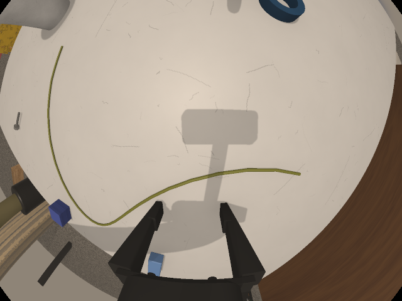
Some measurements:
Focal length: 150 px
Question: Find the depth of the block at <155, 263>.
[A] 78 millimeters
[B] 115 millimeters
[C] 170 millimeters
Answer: [C]

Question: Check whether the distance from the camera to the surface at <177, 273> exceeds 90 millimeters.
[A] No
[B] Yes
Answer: [B]

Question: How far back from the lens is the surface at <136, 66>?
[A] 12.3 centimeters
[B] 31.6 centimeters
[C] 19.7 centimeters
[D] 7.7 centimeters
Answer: [A]

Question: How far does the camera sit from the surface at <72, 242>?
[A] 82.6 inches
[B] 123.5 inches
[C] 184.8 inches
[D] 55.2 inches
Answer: [D]

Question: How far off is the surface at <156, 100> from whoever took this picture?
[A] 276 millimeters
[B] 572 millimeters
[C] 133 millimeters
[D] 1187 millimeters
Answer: [C]

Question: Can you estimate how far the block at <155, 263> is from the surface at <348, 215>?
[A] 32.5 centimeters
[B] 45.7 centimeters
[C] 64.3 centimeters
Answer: [B]

